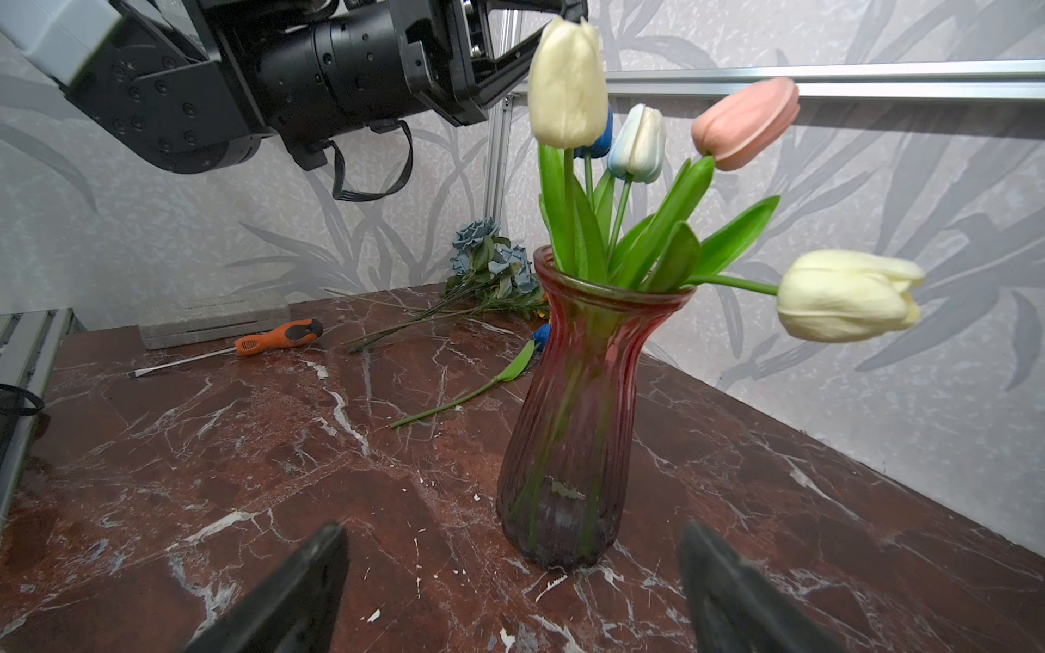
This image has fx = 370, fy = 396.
(1) If they were exactly equal in size, which would fill less of the frame: the cream tulip at (843, 295) or the vase?
Solution: The vase.
(2) Moving the vase only sideways to close the gap with the cream tulip at (843, 295), does it go right or left?
Solution: Right.
(3) If the vase were moved slightly leftward in the frame, would it get farther from the cream tulip at (843, 295) in the image?
Solution: Yes.
(4) If the photo is cropped starting at the upper edge, would the cream tulip at (843, 295) be removed before the vase?
Solution: Yes.
(5) Would a small pan to the left move the pink tulip at (749, 118) closer to the edge of the picture?
Solution: Yes.
